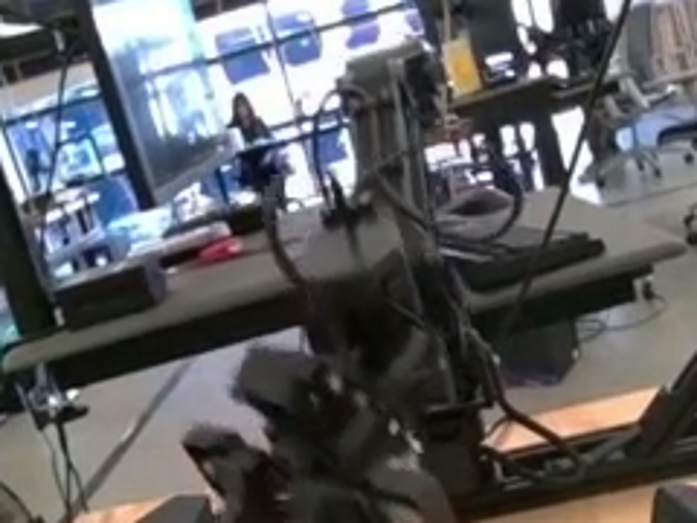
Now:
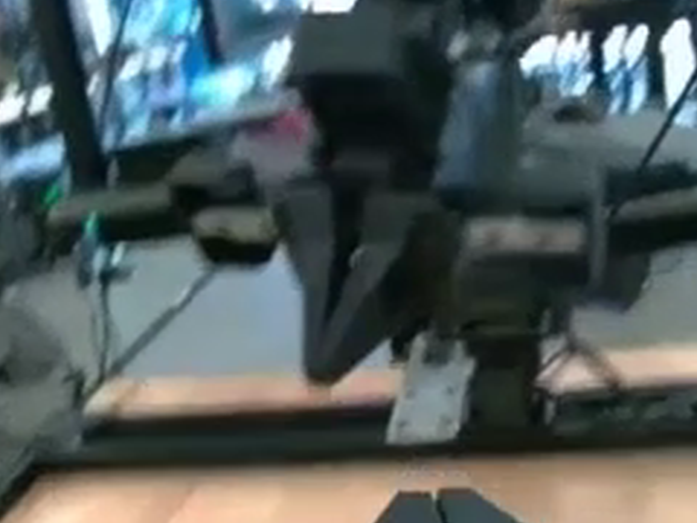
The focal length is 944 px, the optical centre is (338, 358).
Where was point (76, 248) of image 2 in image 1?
[29, 394]
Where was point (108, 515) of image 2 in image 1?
out of view
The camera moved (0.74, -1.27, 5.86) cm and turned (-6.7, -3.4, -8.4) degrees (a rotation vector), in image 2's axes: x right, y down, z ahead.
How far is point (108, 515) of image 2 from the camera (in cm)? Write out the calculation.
In image 1: out of view, so can't triangulate
Depth ≈ 65.9 cm
